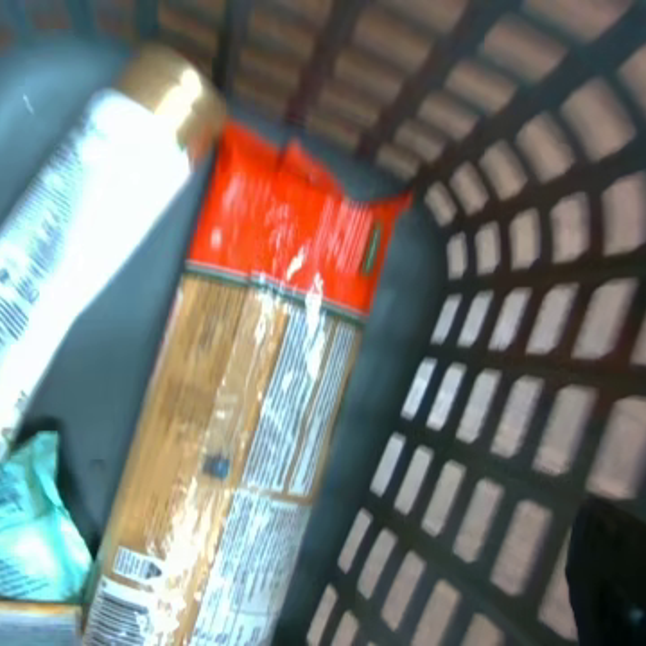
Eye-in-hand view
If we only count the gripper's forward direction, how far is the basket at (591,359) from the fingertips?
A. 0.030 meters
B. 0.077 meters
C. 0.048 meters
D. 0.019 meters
B
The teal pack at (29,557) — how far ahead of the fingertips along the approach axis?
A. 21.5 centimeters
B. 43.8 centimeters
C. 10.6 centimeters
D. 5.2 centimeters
C
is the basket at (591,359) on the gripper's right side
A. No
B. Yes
B
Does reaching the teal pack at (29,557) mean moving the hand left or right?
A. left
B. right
A
